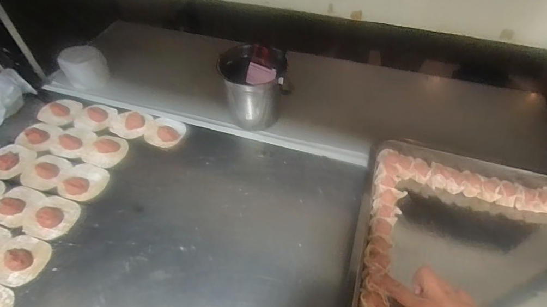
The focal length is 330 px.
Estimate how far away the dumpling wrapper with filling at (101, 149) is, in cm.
65.0
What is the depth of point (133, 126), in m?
0.686
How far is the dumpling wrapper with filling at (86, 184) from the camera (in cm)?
59.7
